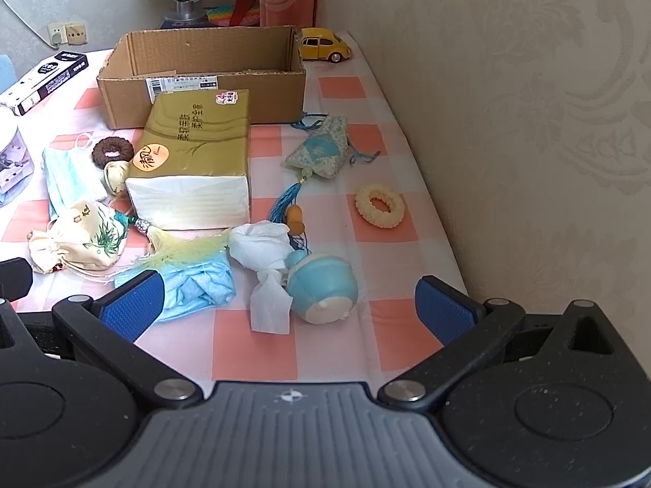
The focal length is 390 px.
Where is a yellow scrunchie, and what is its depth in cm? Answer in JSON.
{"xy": [379, 204], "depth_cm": 34.6}
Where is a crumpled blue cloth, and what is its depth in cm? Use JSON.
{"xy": [195, 285], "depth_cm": 25.0}
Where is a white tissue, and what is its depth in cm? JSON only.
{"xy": [263, 246], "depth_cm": 26.9}
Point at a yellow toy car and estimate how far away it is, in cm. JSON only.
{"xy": [324, 46], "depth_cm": 54.1}
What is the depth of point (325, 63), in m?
0.552
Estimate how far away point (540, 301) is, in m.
0.208
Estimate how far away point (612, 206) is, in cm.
15.1
